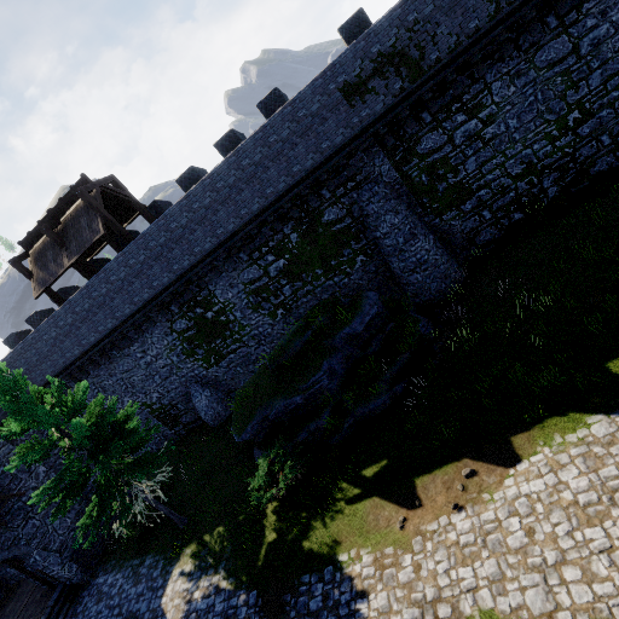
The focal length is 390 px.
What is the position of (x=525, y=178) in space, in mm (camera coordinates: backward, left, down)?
(-15688, -8962, -5523)

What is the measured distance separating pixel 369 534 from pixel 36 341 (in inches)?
790

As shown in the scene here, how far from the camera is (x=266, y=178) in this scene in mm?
15916

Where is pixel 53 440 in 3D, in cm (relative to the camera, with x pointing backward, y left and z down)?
(-1445, 928, 467)

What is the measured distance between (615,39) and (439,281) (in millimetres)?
10449

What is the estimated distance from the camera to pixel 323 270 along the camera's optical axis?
18.6 meters

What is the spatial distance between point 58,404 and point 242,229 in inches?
391

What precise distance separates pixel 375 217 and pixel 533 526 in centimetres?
1170

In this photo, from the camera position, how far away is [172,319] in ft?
68.0

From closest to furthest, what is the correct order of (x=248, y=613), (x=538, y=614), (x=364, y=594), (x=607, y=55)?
1. (x=538, y=614)
2. (x=364, y=594)
3. (x=248, y=613)
4. (x=607, y=55)

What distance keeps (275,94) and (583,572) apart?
1968 cm

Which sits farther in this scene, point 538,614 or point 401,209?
point 401,209

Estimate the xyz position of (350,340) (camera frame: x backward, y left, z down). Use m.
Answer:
(-15.50, -1.60, 1.14)

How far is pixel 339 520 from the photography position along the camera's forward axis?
12380mm

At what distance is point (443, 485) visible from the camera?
10973 mm

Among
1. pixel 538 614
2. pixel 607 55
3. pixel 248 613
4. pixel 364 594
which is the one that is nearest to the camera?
pixel 538 614

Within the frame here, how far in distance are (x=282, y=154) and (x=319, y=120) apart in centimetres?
199

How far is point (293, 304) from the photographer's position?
19684 mm

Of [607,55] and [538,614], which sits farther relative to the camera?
[607,55]

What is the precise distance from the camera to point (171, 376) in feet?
75.0

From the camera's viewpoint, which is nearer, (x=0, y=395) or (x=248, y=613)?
(x=248, y=613)

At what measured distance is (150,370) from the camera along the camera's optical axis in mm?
22730

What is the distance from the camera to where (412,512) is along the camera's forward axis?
36.2 ft
